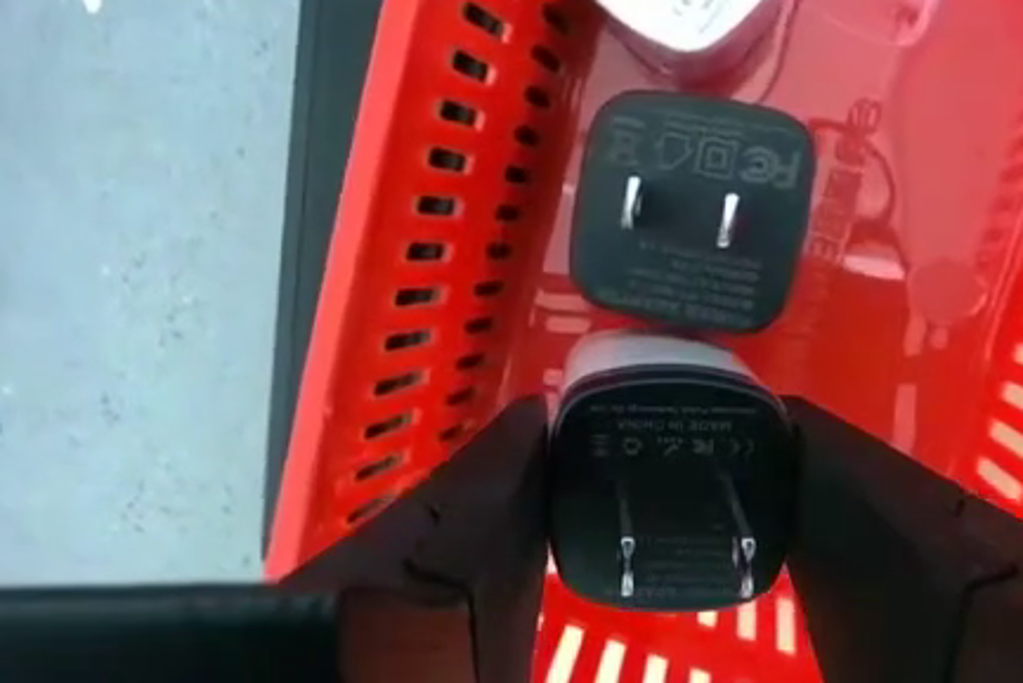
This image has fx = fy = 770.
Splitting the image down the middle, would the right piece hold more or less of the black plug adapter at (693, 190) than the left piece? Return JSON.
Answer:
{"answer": "more"}
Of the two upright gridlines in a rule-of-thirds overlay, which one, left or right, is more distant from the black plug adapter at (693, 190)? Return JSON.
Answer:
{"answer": "left"}
